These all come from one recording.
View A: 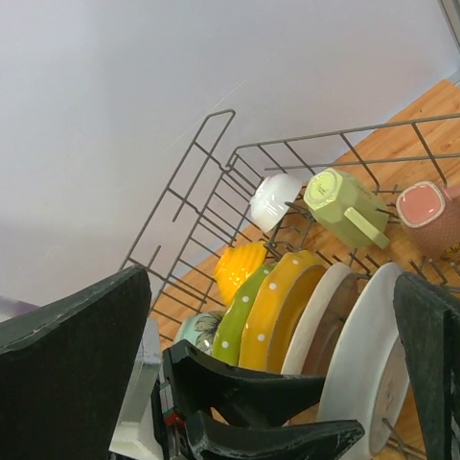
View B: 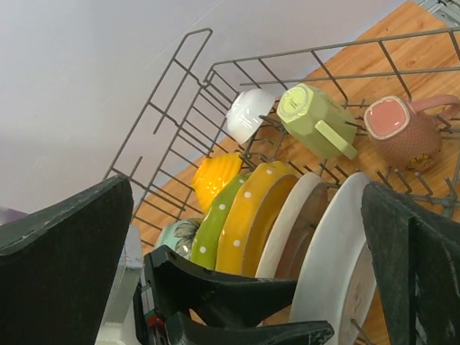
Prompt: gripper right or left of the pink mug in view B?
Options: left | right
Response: left

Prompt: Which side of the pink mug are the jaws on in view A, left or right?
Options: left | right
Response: left

